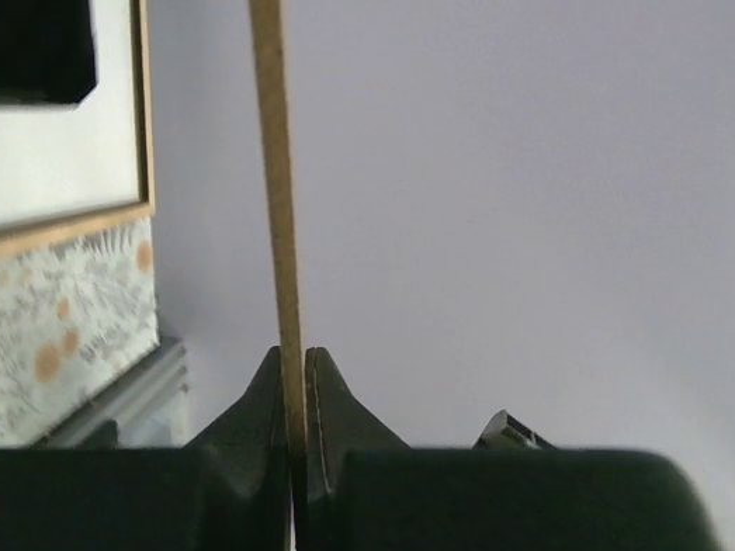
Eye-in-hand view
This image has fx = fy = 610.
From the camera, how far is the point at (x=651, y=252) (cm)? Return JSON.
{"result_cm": 73.9}

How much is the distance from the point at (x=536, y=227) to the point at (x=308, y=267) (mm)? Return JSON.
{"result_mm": 295}

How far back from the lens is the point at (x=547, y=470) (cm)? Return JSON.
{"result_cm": 3.4}

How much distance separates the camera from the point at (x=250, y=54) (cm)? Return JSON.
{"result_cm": 75.1}

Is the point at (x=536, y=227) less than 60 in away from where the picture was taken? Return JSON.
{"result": true}

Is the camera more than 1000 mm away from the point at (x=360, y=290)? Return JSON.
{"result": false}

